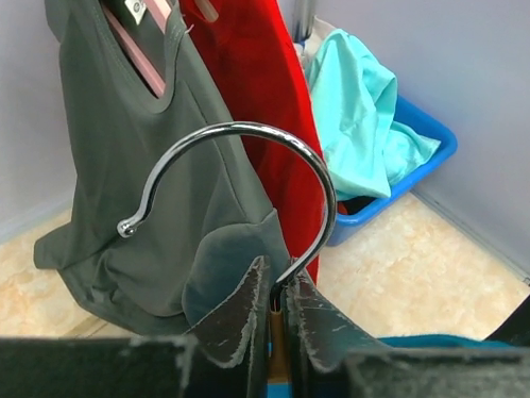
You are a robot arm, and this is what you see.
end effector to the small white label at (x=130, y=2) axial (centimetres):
23.9
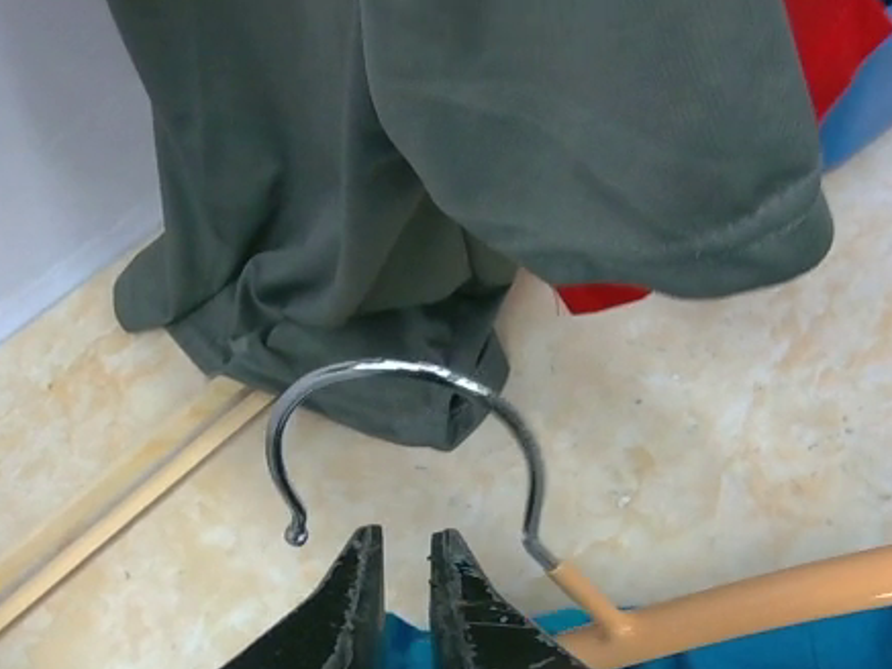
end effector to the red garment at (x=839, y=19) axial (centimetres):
18.6
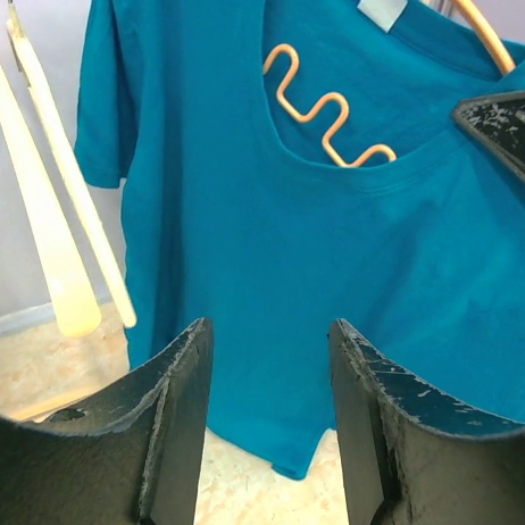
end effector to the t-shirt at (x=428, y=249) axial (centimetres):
12.4
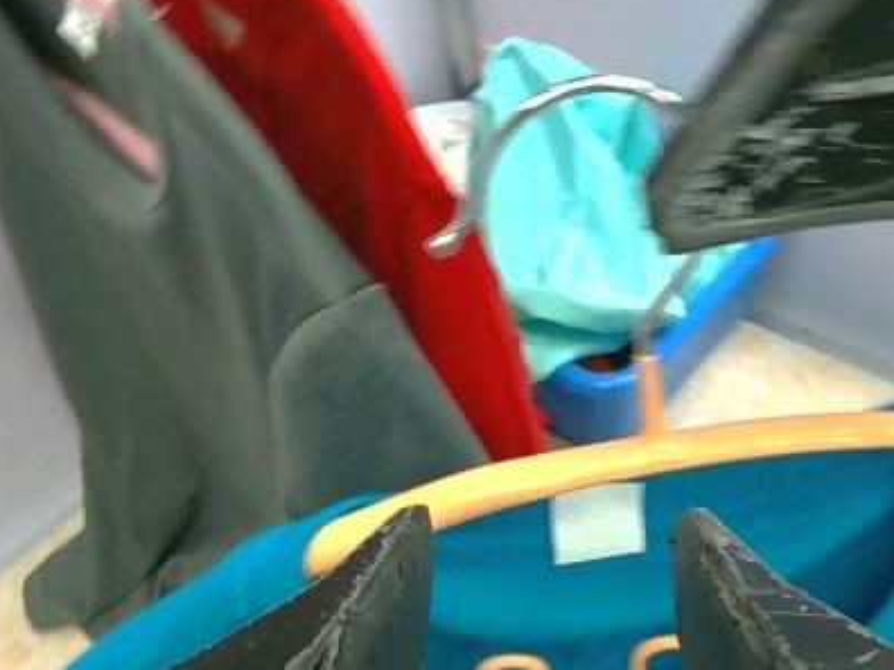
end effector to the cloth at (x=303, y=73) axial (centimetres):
28.2
